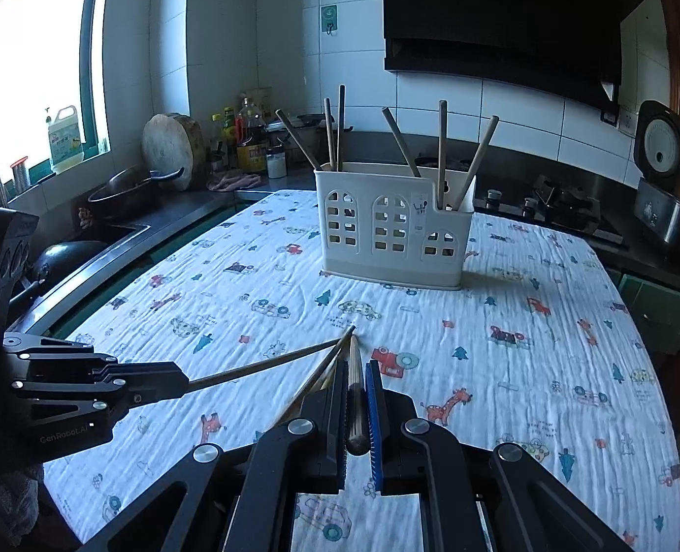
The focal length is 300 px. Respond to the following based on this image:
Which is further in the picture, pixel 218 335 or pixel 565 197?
pixel 565 197

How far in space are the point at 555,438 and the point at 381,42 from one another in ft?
4.234

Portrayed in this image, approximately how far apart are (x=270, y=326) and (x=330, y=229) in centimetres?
14.6

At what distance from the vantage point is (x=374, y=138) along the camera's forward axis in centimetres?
113.4

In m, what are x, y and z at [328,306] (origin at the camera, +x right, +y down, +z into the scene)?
(-0.014, 0.036, 0.360)

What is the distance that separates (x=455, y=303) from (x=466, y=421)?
0.167 meters

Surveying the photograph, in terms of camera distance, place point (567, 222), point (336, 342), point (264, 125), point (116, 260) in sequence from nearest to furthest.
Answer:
point (336, 342) < point (116, 260) < point (567, 222) < point (264, 125)

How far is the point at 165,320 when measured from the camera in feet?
1.141

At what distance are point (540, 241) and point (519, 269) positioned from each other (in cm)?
16.0

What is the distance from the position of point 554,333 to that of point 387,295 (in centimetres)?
21.8

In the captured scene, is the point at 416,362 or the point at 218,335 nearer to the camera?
the point at 416,362

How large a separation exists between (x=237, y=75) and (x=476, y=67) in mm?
962

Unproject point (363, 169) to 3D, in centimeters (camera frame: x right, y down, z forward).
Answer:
(3.0, -14.2, 38.6)

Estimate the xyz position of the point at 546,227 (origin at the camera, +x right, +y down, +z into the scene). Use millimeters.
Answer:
(503, -127, 612)

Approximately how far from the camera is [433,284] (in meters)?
0.378

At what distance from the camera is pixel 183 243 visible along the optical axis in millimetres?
756

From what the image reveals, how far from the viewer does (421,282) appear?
38.1 centimetres

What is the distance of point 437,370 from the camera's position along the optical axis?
0.267 metres

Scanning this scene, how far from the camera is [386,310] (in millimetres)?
347

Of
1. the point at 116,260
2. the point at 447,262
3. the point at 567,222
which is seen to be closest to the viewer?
the point at 447,262

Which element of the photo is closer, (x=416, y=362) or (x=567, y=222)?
(x=416, y=362)

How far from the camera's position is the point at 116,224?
742 mm

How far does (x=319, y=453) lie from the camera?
69 millimetres
